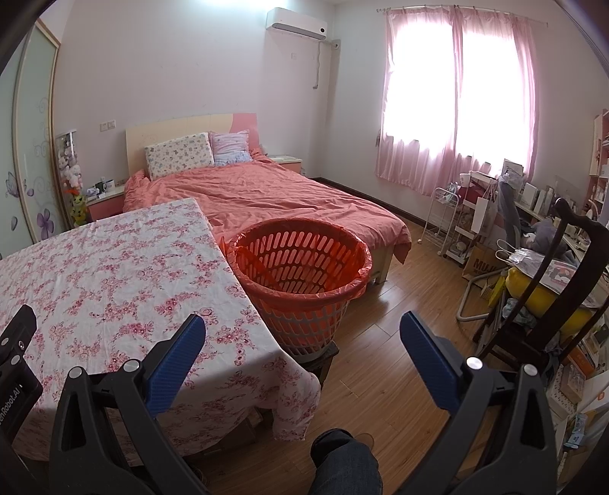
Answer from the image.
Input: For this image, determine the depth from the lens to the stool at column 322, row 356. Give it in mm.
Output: 542 mm
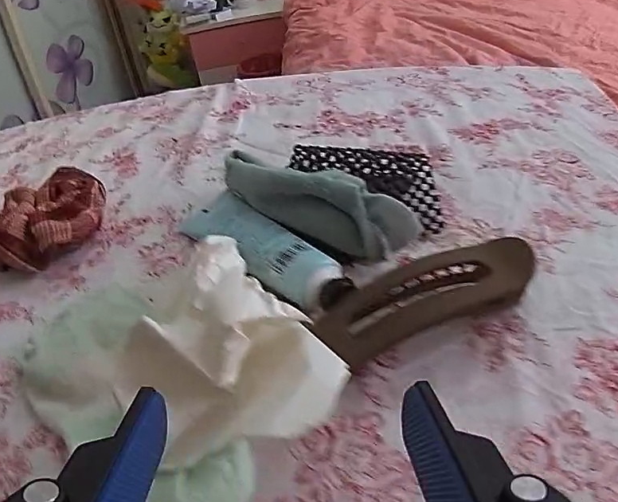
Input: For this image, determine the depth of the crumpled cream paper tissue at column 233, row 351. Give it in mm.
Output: 153 mm
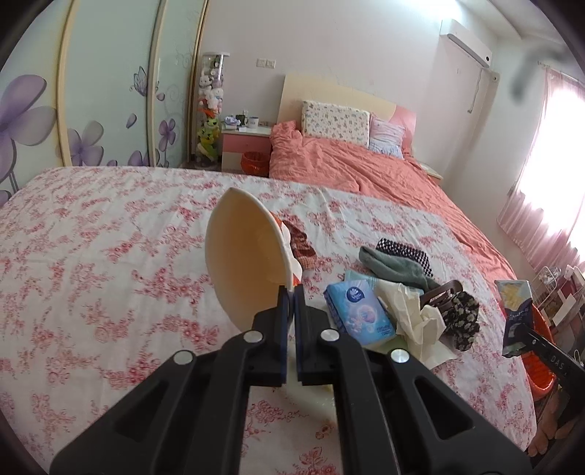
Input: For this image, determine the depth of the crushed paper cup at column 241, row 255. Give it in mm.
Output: 152 mm
